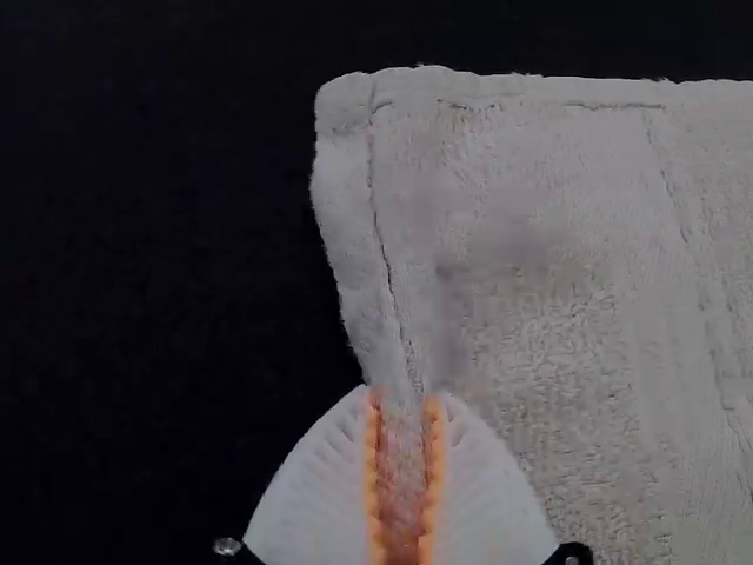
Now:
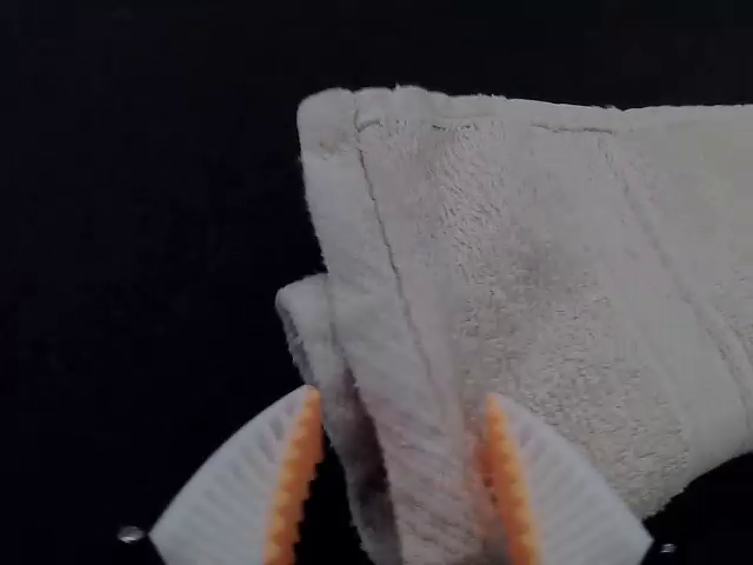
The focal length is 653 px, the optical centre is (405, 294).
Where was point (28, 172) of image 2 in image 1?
out of view
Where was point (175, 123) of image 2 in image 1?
out of view
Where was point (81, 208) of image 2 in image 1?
out of view
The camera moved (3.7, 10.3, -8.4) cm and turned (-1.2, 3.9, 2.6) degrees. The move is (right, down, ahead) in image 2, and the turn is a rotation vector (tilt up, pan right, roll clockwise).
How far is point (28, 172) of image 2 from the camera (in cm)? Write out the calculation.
In image 1: out of view, so can't triangulate
Estimated depth ≈ 16.9 cm
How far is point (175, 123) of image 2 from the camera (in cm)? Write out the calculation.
In image 1: out of view, so can't triangulate
Estimated depth ≈ 18.0 cm
